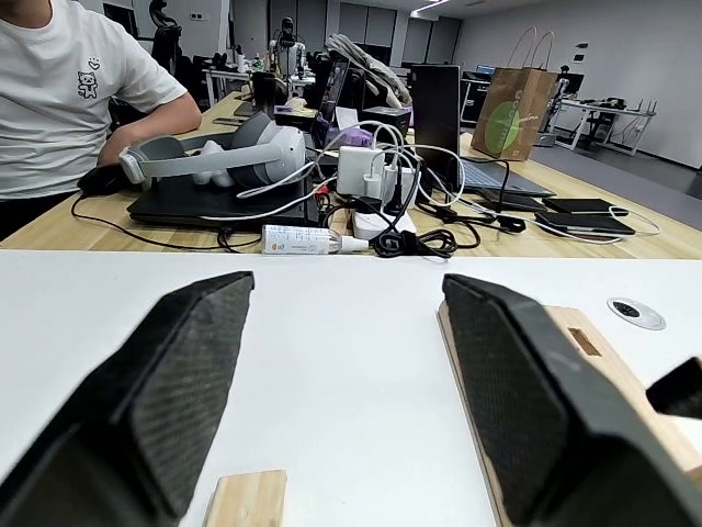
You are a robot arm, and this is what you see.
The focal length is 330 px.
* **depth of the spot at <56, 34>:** 74.2 cm.
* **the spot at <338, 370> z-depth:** 27.6 cm.
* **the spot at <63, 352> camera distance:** 26.3 cm.
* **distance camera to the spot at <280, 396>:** 24.9 cm.
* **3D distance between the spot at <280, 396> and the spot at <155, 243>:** 30.1 cm.
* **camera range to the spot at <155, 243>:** 43.3 cm.
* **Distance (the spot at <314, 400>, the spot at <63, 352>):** 20.3 cm.
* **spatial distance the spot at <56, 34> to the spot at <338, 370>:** 102.5 cm.
